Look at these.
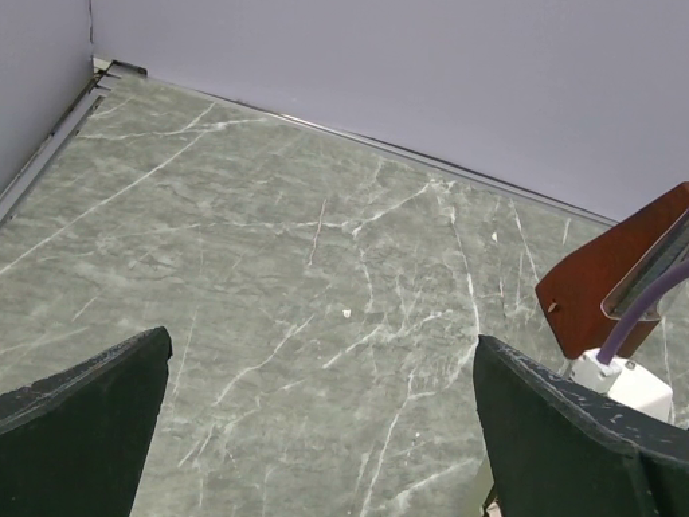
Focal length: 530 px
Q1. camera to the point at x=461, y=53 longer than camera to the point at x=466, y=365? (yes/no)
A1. yes

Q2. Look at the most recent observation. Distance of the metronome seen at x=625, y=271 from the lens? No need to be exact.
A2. approx. 52cm

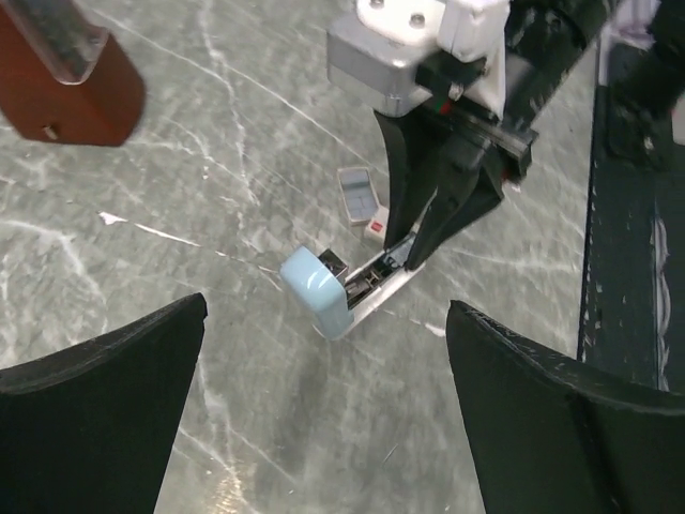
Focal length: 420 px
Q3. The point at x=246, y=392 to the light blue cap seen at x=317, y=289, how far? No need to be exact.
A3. approx. 17cm

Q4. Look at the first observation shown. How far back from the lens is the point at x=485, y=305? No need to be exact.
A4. approx. 59cm

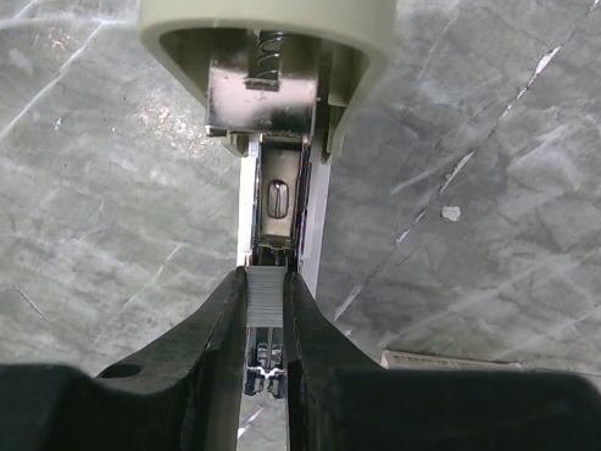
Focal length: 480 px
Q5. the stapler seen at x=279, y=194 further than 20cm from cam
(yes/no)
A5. no

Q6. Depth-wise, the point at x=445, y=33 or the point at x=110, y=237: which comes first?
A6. the point at x=445, y=33

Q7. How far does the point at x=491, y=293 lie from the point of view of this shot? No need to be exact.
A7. approx. 18cm

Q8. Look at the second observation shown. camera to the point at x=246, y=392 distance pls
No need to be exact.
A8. approx. 31cm

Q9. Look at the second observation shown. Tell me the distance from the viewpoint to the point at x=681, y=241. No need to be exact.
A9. approx. 40cm

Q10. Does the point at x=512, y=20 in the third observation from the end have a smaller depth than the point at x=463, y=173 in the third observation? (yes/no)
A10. no

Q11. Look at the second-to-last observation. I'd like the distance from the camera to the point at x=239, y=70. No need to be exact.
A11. approx. 47cm

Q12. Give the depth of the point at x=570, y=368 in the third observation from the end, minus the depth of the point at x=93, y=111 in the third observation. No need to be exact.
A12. 40cm

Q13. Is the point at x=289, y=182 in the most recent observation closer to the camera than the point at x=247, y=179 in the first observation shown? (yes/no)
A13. yes

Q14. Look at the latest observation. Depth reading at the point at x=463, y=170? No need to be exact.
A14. approx. 17cm

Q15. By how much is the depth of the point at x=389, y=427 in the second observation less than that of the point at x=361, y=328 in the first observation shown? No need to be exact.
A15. 21cm

